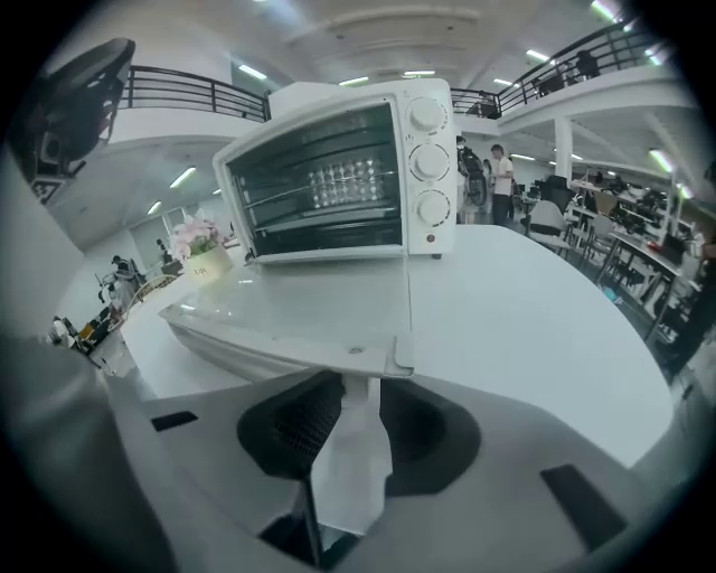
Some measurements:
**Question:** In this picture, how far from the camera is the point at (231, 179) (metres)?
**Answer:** 0.269

